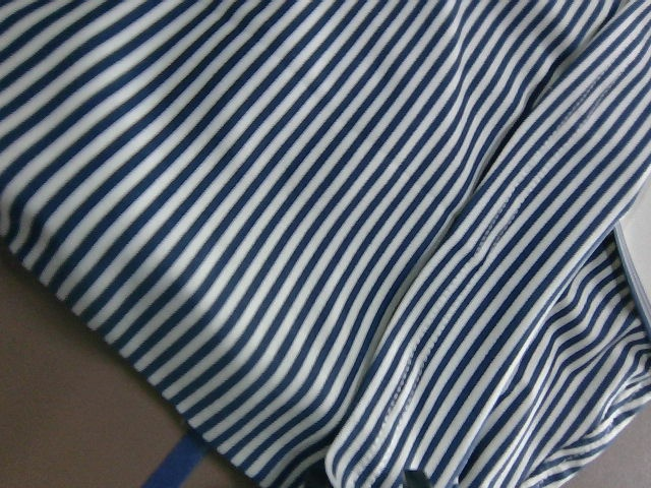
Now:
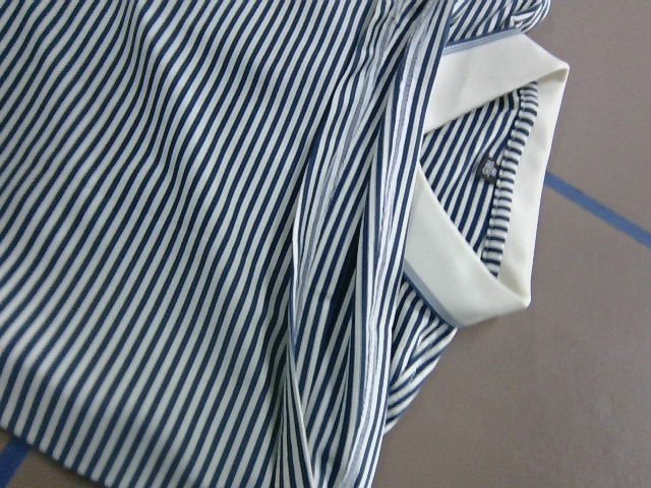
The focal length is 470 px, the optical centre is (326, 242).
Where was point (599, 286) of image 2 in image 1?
out of view
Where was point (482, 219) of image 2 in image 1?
out of view
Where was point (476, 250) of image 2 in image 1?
out of view
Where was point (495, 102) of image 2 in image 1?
out of view
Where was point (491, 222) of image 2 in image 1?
out of view
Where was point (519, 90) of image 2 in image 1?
out of view
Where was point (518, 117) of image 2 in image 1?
out of view
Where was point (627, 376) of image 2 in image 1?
out of view
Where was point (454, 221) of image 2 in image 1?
out of view
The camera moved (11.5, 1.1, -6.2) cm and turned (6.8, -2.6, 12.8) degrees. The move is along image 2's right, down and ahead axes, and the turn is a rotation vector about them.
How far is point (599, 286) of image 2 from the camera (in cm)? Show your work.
In image 1: out of view, so can't triangulate
Estimated depth ≈ 28.9 cm
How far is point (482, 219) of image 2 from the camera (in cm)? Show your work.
In image 1: out of view, so can't triangulate
Estimated depth ≈ 27.3 cm
